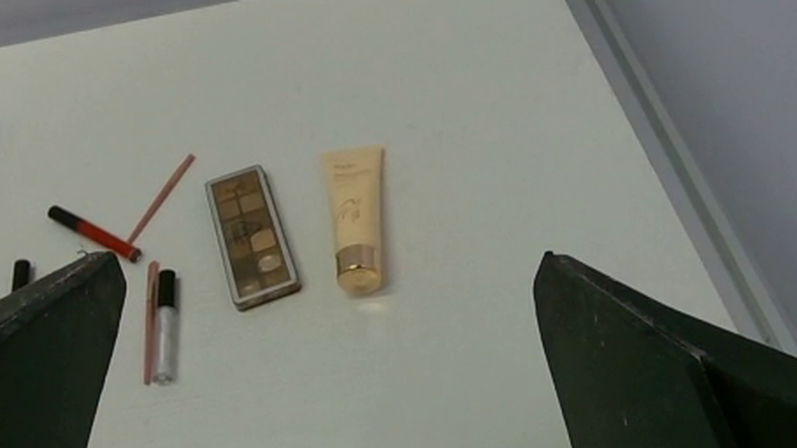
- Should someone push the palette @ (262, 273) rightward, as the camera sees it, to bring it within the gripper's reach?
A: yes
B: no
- A
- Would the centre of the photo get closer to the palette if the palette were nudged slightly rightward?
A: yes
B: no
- A
